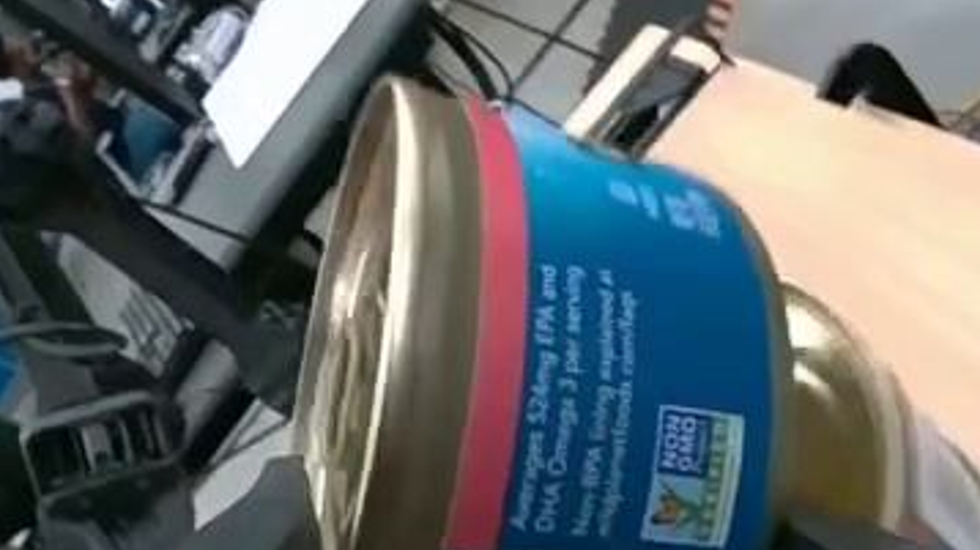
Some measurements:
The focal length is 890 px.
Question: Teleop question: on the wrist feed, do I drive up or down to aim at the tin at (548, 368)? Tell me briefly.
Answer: Shift up, then it points at the tin at (548, 368).

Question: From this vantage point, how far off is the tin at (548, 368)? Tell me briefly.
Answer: Estimated at 8.7 cm.

